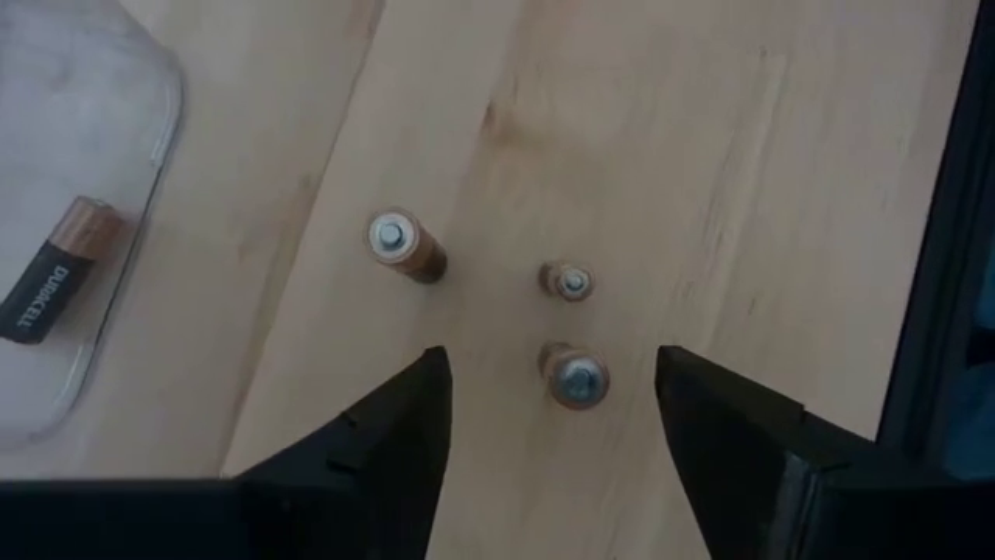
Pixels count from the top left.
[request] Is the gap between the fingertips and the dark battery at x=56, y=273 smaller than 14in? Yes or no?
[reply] yes
